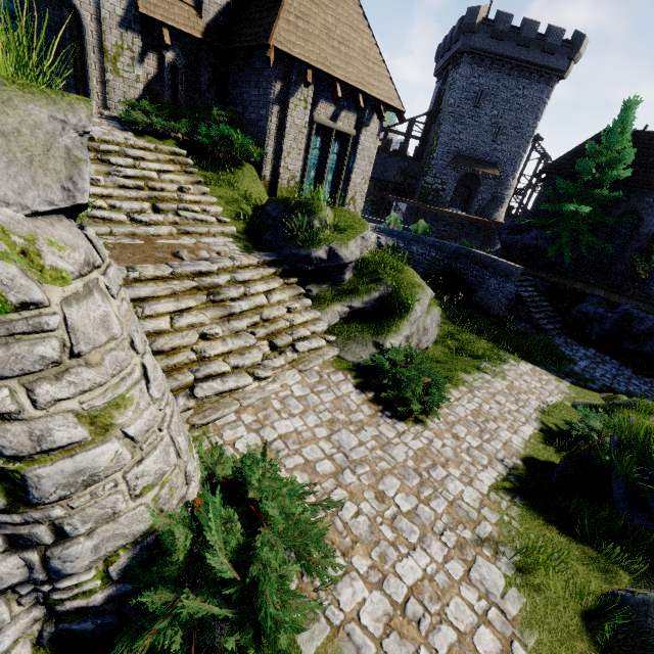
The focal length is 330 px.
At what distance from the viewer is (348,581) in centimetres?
389

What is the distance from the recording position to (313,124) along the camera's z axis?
40.1 feet

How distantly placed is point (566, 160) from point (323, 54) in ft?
64.2

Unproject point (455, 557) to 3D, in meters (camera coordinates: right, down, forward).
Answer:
(1.78, 3.20, 4.54)

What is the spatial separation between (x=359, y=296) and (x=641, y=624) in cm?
732

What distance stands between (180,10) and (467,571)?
16.1 meters

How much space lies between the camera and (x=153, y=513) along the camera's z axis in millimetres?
3008

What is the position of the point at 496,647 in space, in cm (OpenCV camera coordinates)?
(191, 361, 369)

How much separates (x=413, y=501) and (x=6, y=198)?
5.84m

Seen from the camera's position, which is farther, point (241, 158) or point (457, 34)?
point (457, 34)

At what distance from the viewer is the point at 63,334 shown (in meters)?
2.20

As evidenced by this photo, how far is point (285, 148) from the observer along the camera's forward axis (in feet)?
38.7

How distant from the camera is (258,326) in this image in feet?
23.6

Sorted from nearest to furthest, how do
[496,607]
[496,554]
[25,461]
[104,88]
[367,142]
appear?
1. [25,461]
2. [496,607]
3. [496,554]
4. [104,88]
5. [367,142]

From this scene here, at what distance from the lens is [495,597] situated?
4191 mm

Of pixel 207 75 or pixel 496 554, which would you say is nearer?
pixel 496 554

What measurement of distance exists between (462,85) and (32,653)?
43468 millimetres

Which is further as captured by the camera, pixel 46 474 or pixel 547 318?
pixel 547 318

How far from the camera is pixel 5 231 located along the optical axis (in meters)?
1.93

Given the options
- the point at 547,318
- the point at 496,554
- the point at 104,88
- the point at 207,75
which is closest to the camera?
the point at 496,554

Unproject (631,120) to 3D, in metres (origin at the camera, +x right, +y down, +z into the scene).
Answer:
(16.47, -11.21, 17.72)

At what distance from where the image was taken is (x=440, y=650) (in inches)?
139

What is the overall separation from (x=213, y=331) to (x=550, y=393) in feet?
34.7
